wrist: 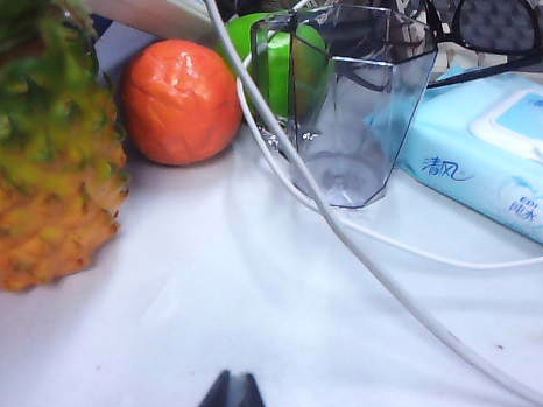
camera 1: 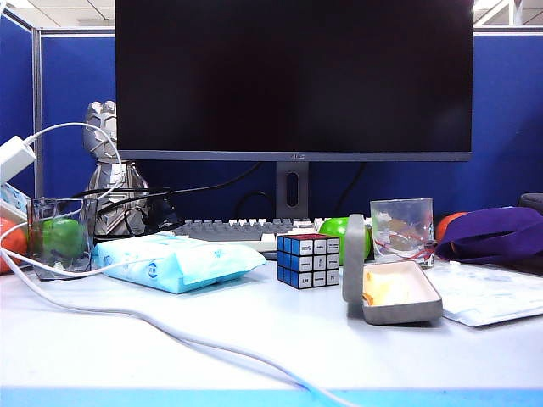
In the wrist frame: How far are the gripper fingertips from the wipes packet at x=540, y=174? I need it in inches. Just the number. 9.9
